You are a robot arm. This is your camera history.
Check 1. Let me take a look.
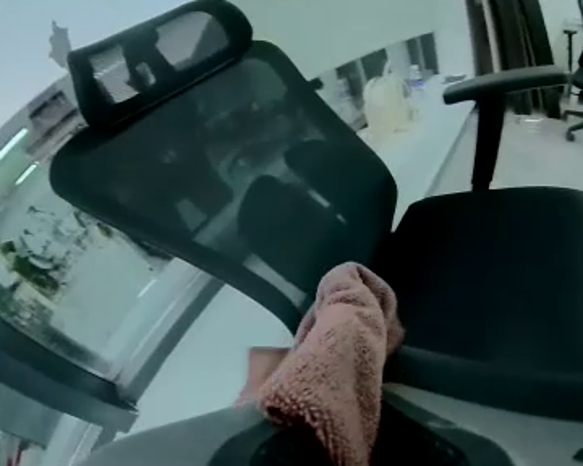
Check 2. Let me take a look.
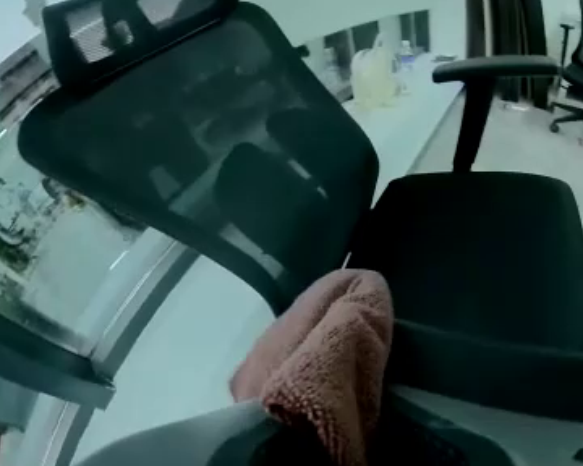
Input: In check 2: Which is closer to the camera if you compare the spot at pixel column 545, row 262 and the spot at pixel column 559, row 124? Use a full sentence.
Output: Of the spot at pixel column 545, row 262 and the spot at pixel column 559, row 124, the shallower in depth is the spot at pixel column 545, row 262.
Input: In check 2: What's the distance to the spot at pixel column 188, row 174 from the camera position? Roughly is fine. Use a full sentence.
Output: Looking through the camera, the spot at pixel column 188, row 174 is about 36cm away.
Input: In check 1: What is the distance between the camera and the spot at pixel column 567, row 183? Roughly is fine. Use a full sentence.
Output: Seen from the camera, the spot at pixel column 567, row 183 lies at a depth of 80cm.
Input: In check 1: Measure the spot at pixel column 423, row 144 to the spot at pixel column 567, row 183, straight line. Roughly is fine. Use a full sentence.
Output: The distance from the spot at pixel column 423, row 144 to the spot at pixel column 567, row 183 is 88cm.
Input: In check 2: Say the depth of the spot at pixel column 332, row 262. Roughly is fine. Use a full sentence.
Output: Looking through the camera, the spot at pixel column 332, row 262 is about 49cm away.
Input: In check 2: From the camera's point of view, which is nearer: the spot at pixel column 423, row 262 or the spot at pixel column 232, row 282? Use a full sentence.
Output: Between the spot at pixel column 423, row 262 and the spot at pixel column 232, row 282, the lens is nearest to the spot at pixel column 423, row 262.
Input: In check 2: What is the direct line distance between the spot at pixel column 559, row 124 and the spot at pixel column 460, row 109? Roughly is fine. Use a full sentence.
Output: In the real scene, the spot at pixel column 559, row 124 and the spot at pixel column 460, row 109 are separated by 77cm, point to point.
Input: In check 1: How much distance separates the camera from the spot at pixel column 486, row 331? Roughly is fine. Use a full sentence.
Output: Looking through the camera, the spot at pixel column 486, row 331 is about 30cm away.
